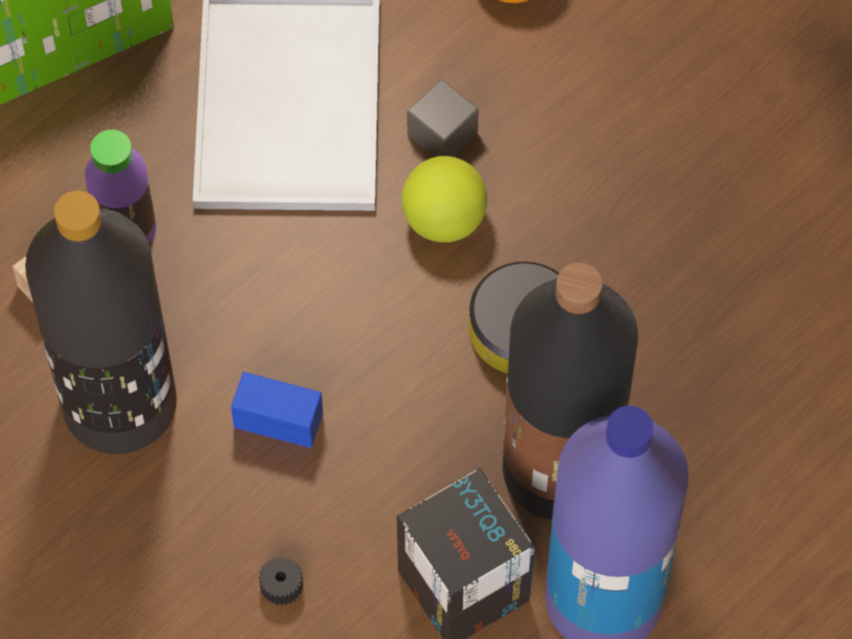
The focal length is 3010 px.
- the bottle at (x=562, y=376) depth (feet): 6.7
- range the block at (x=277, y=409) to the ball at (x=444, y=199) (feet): 0.7
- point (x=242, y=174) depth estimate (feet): 7.8
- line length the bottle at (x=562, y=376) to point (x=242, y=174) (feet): 1.5
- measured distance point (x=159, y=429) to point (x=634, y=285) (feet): 1.3
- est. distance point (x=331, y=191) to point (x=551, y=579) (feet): 1.3
